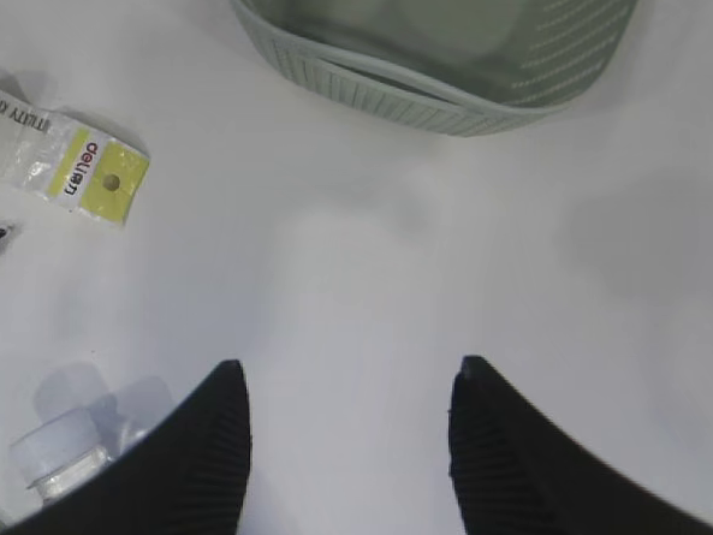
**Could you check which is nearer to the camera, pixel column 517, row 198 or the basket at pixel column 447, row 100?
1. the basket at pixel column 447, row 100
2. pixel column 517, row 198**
1.

